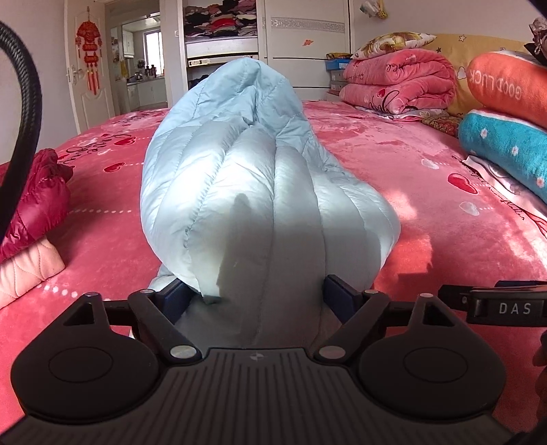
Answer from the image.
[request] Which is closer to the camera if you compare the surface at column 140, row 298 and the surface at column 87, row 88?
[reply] surface at column 140, row 298
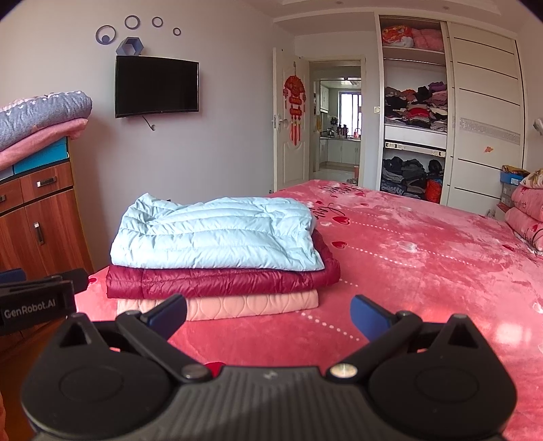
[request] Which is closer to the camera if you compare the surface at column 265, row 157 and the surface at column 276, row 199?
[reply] surface at column 276, row 199
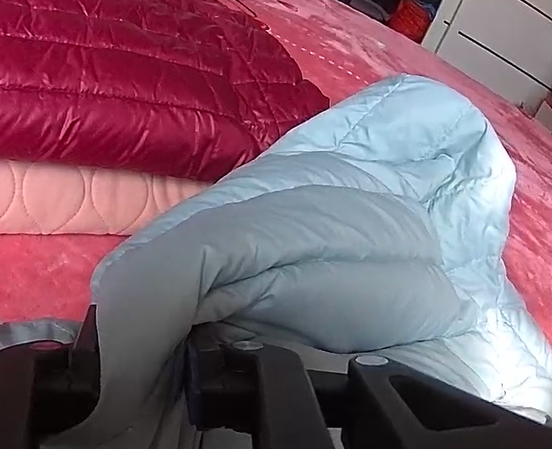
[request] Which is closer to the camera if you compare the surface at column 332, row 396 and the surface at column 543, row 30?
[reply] surface at column 332, row 396
